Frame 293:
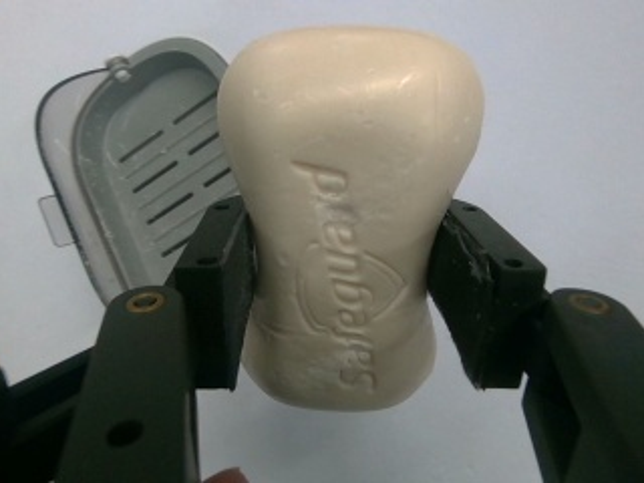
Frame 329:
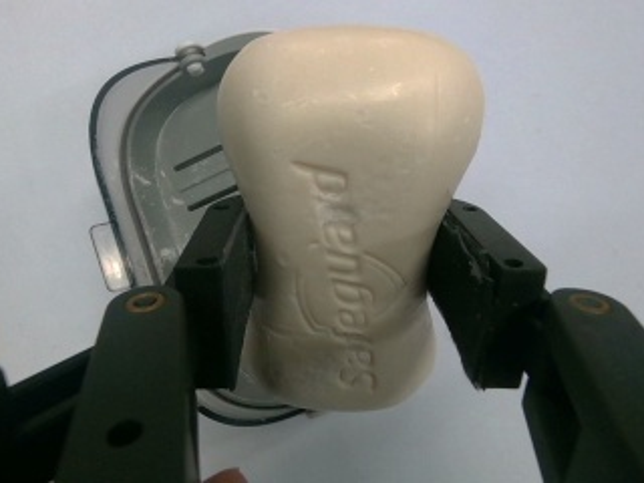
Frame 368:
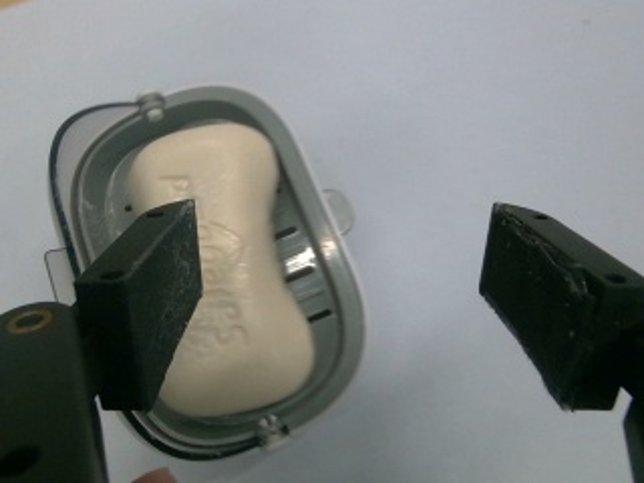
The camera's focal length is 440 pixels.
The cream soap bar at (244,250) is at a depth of 12.5 centimeters.
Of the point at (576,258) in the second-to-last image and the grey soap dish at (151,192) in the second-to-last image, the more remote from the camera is the point at (576,258) in the second-to-last image.
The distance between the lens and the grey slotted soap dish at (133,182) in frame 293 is 19.0 centimeters.
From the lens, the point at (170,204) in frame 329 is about 15.9 centimeters away.
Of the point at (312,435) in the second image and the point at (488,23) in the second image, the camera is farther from the point at (488,23) in the second image.
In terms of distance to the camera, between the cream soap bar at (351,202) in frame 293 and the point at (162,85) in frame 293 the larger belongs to the point at (162,85) in frame 293.
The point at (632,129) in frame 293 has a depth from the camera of 22.8 centimeters.
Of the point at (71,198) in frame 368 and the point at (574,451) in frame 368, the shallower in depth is the point at (71,198) in frame 368.
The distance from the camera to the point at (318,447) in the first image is 19.5 centimeters.
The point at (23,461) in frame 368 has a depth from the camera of 4.8 centimeters.
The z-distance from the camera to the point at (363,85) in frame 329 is 8.0 centimeters.
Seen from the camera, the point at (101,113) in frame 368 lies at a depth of 15.0 centimeters.
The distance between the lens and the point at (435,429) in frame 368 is 18.1 centimeters.
